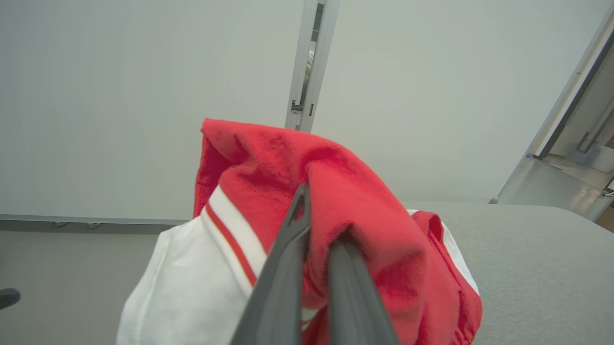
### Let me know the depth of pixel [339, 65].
25.2 in.

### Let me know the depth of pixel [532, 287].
14.4 in.

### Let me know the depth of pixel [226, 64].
22.6 in.

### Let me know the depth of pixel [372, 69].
26.1 in.

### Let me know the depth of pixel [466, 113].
31.6 in.

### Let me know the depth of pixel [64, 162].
23.1 in.

